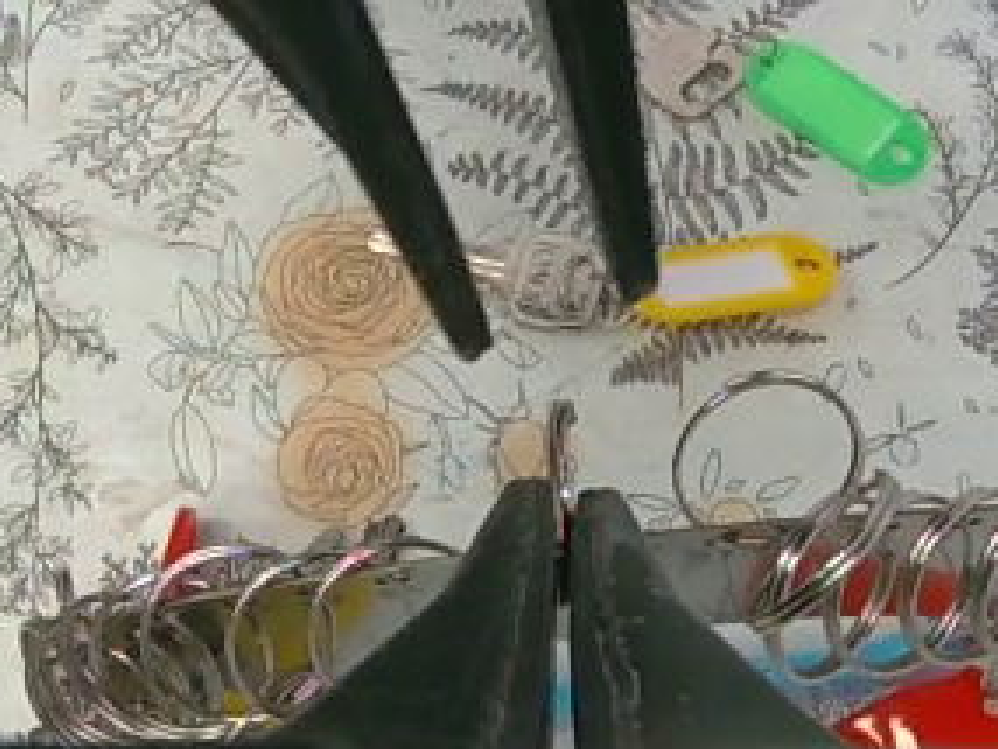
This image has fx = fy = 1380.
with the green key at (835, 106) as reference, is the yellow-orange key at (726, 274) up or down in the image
down

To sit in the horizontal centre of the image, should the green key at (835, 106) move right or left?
left

